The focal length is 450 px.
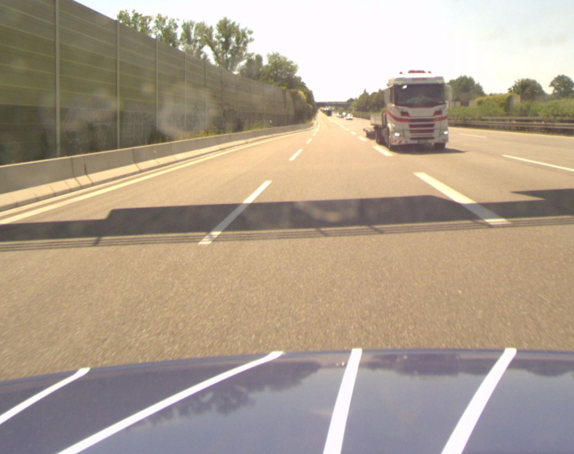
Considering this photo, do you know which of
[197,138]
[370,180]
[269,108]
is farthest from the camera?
[269,108]

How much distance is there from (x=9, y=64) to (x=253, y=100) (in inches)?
1192

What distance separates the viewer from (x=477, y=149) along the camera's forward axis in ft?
61.9

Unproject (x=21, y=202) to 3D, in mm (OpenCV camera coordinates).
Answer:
(-5316, -644, 10414)

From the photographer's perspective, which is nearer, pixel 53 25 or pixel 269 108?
pixel 53 25

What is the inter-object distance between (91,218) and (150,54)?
14.5 metres

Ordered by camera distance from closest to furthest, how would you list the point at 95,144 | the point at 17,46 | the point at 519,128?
the point at 17,46
the point at 95,144
the point at 519,128

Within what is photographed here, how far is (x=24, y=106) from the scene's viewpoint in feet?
43.5

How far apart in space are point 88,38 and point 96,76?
4.41 ft

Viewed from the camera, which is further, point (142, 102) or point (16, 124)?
point (142, 102)

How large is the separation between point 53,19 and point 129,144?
6.52 m

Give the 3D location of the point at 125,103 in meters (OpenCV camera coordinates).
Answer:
(-6.36, -5.05, 18.83)

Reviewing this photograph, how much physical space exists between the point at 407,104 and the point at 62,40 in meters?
14.1

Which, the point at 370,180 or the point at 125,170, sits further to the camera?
the point at 125,170

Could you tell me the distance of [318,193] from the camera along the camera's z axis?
34.0 feet

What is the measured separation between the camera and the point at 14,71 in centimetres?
1267

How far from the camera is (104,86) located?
56.8 ft

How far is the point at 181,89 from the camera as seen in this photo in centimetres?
2528

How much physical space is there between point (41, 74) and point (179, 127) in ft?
38.6

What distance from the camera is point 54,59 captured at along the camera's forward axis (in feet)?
46.6

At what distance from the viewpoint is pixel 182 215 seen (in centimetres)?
882

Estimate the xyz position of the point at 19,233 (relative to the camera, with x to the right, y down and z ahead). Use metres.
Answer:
(-4.22, -0.02, 8.34)

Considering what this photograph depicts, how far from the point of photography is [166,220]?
8.57 meters
